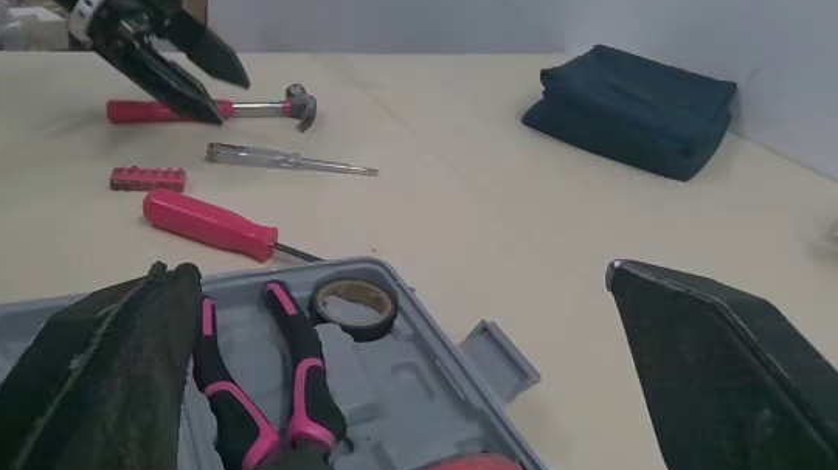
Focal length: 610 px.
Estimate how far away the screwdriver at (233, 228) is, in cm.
36.3
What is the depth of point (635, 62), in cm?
68.8
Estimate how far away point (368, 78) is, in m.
0.66
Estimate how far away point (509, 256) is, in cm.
38.8
